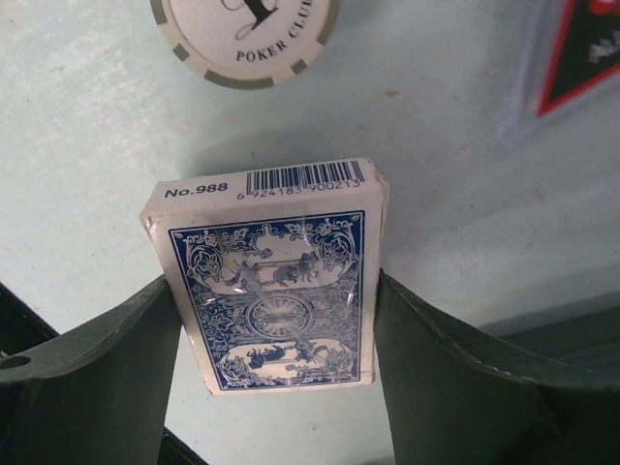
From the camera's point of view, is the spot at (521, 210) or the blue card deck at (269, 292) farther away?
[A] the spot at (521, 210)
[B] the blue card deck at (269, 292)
A
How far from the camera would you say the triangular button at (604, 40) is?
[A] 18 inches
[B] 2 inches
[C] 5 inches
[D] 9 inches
C
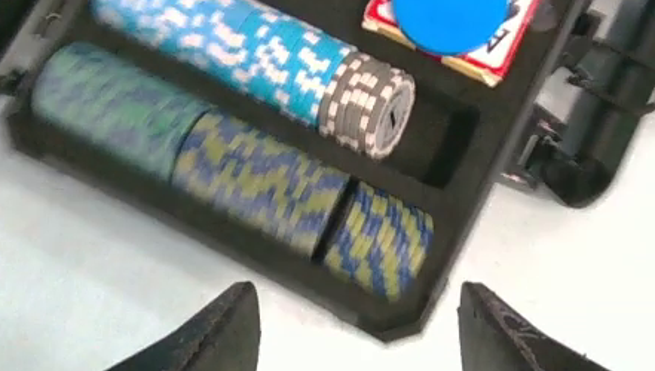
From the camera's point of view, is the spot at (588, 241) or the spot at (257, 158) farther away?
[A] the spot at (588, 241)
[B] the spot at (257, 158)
A
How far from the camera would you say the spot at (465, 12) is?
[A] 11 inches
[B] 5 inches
A
